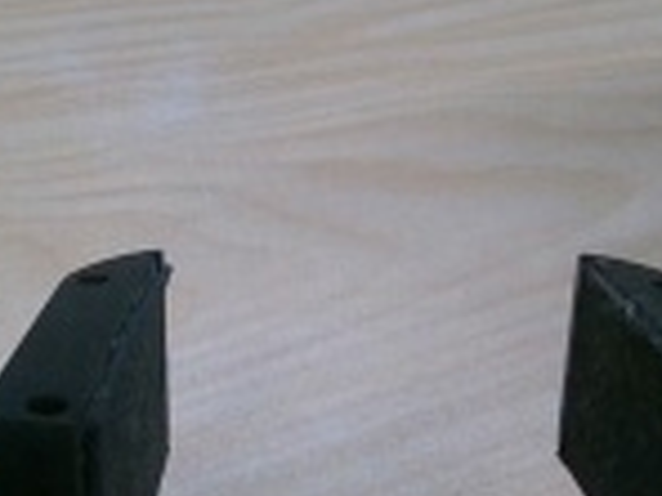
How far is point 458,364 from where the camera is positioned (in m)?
0.167

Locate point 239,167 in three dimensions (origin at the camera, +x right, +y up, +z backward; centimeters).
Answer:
(-1.8, 1.5, -18.8)

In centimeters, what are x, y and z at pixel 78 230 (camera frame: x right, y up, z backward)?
(-4.5, 0.3, -17.2)

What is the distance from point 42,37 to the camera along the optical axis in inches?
7.95

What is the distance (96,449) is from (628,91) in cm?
17.8

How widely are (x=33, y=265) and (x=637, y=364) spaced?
10.8 centimetres

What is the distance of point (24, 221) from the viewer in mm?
171

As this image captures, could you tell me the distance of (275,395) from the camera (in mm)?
156

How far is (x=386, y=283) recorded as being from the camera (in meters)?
0.176

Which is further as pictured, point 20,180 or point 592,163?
point 592,163

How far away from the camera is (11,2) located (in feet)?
0.681

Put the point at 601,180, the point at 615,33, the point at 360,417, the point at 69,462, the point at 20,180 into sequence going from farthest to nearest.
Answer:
the point at 615,33 > the point at 601,180 > the point at 20,180 > the point at 360,417 > the point at 69,462

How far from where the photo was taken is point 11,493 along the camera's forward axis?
0.076 meters

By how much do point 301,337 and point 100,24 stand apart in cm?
8.7

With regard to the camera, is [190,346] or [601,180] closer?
[190,346]

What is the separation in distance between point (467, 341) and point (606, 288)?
0.071 metres

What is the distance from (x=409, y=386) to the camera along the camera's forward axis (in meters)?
0.162

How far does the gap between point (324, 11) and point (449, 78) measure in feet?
0.107

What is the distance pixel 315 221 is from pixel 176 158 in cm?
2.9

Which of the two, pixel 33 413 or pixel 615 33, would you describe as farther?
pixel 615 33

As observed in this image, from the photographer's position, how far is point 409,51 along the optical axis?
21.9 cm

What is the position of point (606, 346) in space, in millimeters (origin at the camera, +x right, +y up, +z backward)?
(28, -10, -100)

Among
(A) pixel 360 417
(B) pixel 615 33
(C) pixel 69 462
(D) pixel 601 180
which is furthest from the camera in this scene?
(B) pixel 615 33
